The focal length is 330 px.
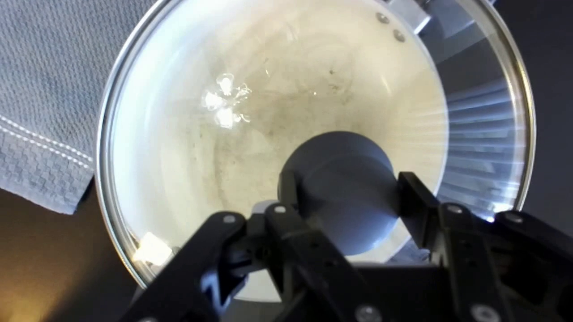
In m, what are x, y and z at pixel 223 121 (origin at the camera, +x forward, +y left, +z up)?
(0.311, 0.061, 0.038)

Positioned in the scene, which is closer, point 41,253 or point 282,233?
point 282,233

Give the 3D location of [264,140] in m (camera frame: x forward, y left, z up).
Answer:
(0.321, 0.023, 0.021)

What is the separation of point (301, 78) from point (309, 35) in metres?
0.038

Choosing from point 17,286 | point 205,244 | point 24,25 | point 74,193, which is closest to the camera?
point 205,244

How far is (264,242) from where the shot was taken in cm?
11.7

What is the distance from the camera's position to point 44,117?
29.1 centimetres

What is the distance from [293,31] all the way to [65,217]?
0.284m

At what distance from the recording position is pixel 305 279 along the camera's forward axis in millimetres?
86

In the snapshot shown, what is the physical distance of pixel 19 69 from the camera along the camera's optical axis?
281 millimetres

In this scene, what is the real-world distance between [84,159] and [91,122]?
0.038 metres

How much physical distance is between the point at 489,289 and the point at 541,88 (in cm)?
34.1

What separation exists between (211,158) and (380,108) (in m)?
0.168

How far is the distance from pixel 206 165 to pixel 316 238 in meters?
0.239

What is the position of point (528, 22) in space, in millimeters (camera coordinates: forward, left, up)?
(307, -224, 130)

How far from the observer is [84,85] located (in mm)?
289

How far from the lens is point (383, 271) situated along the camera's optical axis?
0.095 meters

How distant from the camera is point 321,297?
7.8 centimetres

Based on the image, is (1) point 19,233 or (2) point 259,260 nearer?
(2) point 259,260

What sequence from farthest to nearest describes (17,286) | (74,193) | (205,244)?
(17,286)
(74,193)
(205,244)

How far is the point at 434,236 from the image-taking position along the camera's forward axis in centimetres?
12.9

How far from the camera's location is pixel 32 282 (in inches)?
13.55

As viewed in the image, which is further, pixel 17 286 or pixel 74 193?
pixel 17 286
